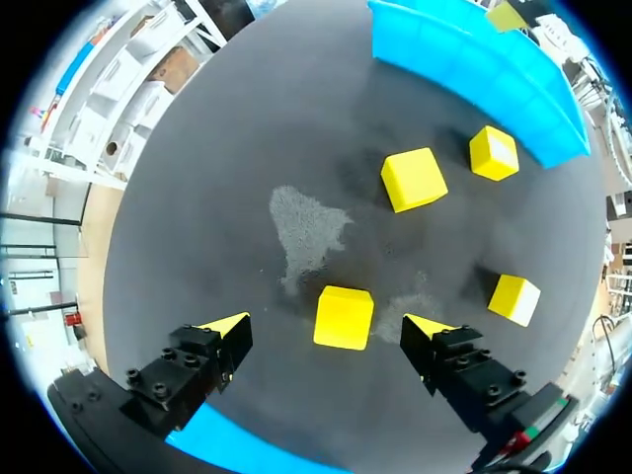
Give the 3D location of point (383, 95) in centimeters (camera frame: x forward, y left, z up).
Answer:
(14.1, -5.0, 12.5)

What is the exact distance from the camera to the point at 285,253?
14.4 centimetres

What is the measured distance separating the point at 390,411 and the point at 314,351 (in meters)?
0.093

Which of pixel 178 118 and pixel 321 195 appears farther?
pixel 178 118

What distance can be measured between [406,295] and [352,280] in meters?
0.040

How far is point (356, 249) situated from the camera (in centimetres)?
13.9

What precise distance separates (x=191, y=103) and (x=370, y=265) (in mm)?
261

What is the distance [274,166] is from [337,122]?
0.198ft

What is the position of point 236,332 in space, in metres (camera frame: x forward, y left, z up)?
(0.095, 0.047, -0.048)

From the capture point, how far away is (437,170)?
10.5 centimetres

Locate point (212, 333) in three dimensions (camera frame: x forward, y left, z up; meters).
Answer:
(0.076, 0.050, -0.041)

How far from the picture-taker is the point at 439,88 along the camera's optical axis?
0.135 metres

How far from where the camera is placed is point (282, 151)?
0.485 feet

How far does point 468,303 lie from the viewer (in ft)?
0.416

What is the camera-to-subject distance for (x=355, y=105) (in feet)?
0.470

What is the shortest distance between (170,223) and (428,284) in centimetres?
22.7

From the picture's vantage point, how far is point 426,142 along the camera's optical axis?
0.136 meters

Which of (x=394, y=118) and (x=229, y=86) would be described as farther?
(x=229, y=86)

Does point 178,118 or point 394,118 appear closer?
point 394,118

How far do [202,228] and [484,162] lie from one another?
8.94 inches

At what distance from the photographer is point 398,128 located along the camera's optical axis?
13.8 centimetres
